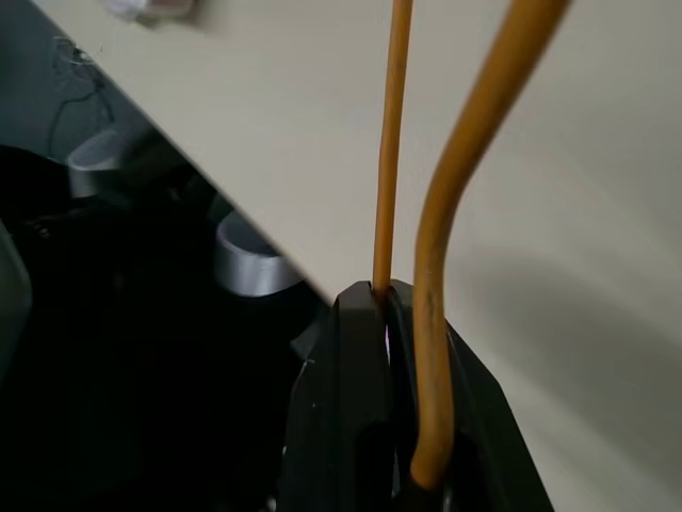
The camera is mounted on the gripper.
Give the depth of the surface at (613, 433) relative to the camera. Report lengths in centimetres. Approximately 12.6 centimetres
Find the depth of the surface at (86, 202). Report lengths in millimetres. Approximately 370 millimetres
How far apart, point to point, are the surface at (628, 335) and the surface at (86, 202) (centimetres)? Approximately 40.1 centimetres
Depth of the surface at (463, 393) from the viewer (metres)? Approximately 0.064 metres
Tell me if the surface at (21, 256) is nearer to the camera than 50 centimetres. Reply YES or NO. YES
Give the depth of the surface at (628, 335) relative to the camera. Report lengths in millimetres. Approximately 123 millimetres
